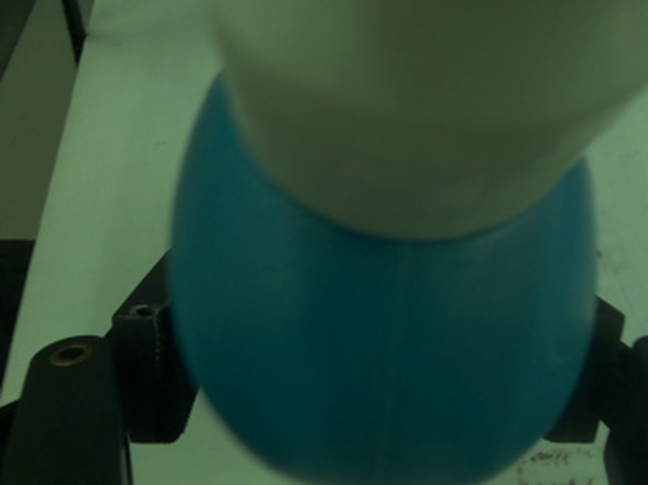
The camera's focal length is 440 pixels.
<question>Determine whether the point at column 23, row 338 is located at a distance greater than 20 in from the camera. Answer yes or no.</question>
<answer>no</answer>
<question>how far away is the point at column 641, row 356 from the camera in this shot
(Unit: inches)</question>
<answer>2.8 in</answer>
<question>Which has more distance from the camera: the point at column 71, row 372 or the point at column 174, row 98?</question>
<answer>the point at column 174, row 98</answer>
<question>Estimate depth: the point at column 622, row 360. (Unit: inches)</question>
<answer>3.0 in</answer>
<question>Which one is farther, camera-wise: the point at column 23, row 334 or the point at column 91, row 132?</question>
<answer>the point at column 91, row 132</answer>
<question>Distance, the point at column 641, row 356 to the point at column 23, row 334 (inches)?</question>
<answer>9.2 in</answer>
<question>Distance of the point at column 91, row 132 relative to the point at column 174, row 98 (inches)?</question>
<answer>2.1 in</answer>
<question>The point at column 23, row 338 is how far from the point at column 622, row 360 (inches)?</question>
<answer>9.1 in</answer>
